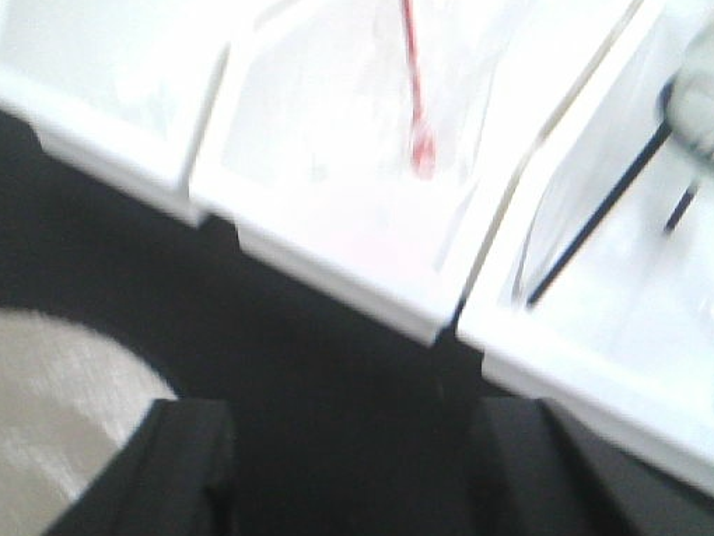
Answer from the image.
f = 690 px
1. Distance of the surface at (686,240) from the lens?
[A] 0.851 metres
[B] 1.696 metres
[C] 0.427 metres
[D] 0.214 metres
C
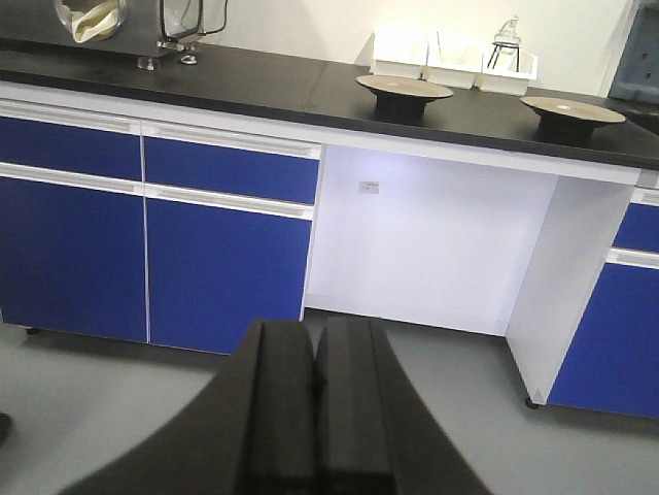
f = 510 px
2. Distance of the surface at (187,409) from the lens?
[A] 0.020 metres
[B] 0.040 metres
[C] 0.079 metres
C
